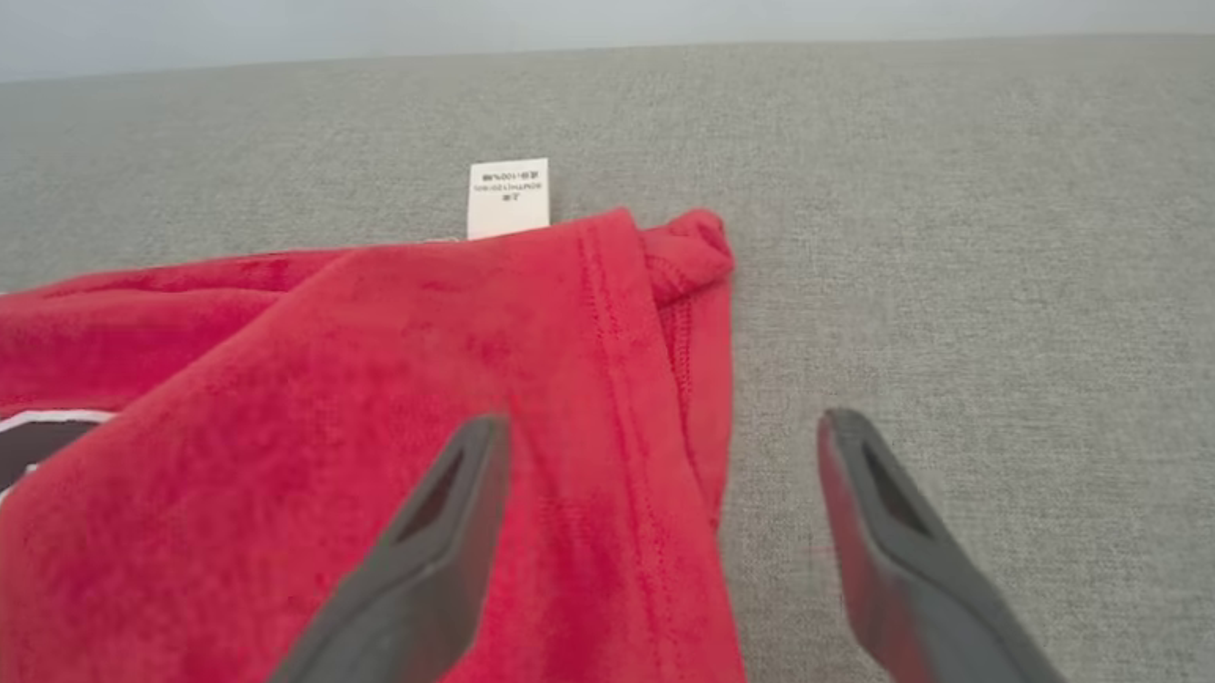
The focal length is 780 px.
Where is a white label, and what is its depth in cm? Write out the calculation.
Position in the image: (505, 181)
Edges: (469, 200), (547, 196)
Span in the image = √((547 − 469)² + (200 − 196)²) = 78 px
Actual span ≈ 2.6 cm
Distance = focal length × actual span ÷ span in the image = 780 × 2.6 ÷ 78 = 26.0 cm
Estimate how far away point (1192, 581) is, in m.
0.18
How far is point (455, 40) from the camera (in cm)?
53.2
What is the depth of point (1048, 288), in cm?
23.5
